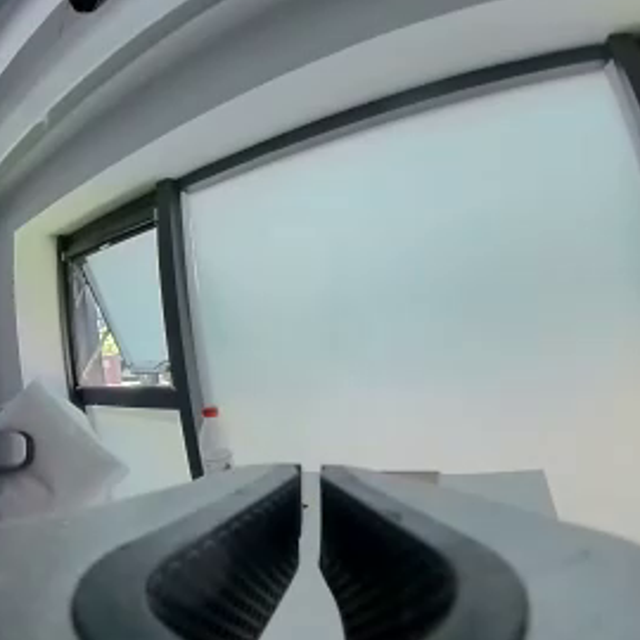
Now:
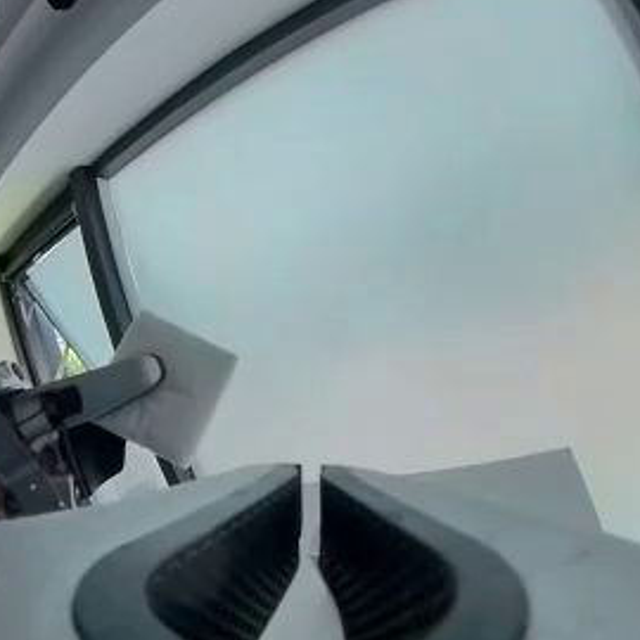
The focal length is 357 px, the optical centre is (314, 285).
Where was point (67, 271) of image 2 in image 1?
[128, 265]
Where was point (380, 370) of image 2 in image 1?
[399, 398]
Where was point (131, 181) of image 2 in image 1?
[210, 201]
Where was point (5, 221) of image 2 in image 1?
[82, 208]
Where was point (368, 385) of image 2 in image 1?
[387, 408]
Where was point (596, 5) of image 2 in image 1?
[621, 133]
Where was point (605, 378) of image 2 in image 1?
[580, 431]
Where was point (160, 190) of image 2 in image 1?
[235, 215]
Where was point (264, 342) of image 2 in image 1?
[305, 359]
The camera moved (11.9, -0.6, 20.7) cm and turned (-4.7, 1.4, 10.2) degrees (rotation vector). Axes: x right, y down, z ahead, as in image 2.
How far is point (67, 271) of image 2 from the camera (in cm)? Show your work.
Same point in image 1: (128, 265)
Lens distortion: too large to triangulate
Estimated depth ≈ 136.5 cm
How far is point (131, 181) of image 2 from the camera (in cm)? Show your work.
Same point in image 1: (210, 201)
Lens distortion: too large to triangulate
Estimated depth ≈ 115.5 cm
